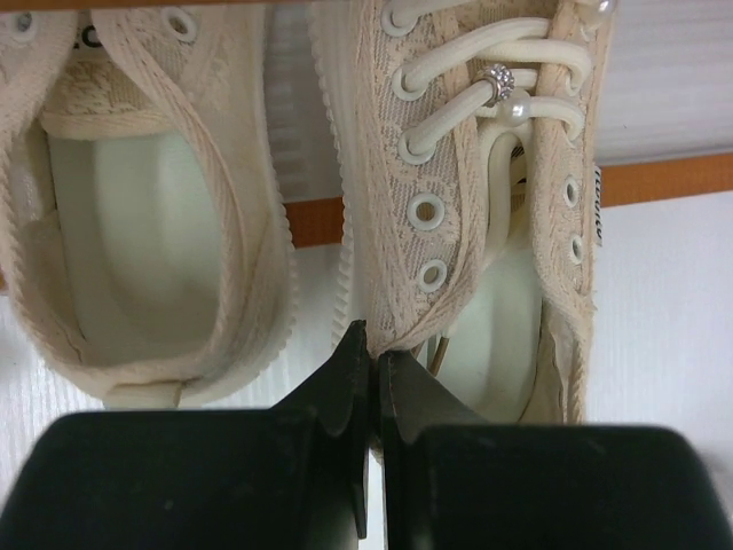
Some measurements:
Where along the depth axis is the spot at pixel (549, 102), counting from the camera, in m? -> That's 0.11 metres.
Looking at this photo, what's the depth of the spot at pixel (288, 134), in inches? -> The depth is 8 inches.
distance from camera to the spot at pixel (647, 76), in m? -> 0.24 metres or so.
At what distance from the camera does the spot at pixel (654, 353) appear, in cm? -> It's roughly 26 centimetres from the lens.
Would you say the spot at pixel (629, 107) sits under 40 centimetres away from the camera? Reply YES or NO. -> YES.
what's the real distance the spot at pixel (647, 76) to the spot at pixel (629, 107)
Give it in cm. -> Approximately 2 centimetres.
